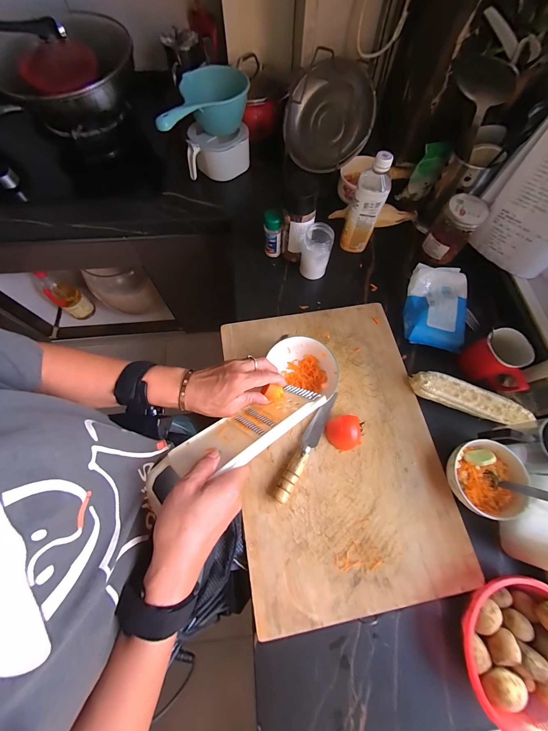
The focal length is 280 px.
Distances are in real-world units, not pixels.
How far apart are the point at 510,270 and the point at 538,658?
2.078ft

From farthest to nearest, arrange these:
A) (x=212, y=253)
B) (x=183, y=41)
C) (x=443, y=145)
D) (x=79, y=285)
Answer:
(x=79, y=285), (x=212, y=253), (x=183, y=41), (x=443, y=145)

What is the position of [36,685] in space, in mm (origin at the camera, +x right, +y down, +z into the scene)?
(-134, 181, 164)

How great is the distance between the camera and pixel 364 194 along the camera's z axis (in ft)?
1.698

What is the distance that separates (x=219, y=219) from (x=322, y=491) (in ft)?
2.153

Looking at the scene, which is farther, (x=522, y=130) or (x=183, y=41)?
(x=183, y=41)

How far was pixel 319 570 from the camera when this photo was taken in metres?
0.418

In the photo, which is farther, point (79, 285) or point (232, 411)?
point (79, 285)

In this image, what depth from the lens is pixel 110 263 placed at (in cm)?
85.5

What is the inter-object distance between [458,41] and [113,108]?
74.9 centimetres

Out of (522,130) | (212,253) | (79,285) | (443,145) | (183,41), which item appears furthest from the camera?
(79,285)

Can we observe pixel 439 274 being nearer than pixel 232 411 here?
No

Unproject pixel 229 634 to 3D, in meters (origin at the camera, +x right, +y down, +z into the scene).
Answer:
(-0.159, 0.968, 1.035)

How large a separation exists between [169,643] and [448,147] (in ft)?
2.886

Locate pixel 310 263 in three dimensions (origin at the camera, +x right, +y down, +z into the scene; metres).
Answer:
(0.077, -0.216, 0.573)

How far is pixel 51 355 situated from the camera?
1.039 feet

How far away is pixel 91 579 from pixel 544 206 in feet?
2.647

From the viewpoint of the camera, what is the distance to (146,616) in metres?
0.228

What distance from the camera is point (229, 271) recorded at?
1.114 metres

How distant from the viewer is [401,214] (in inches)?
25.51

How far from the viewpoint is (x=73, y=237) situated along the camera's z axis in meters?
0.713

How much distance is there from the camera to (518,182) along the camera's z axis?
0.487 metres

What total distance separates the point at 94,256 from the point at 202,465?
2.705 feet
